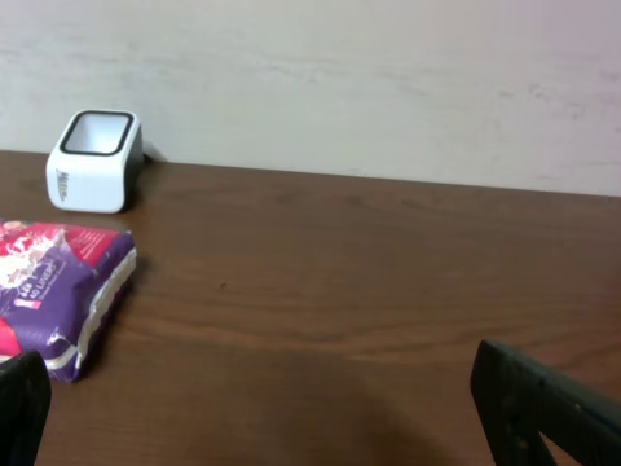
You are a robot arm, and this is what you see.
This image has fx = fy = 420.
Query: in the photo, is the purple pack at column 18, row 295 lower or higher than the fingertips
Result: Higher
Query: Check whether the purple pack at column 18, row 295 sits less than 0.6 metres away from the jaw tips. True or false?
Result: True
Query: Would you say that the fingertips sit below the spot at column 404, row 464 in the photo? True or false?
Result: False
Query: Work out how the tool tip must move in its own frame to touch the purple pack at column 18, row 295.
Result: Left: 0.156 metres, then down: 0.083 metres, then forward: 0.161 metres
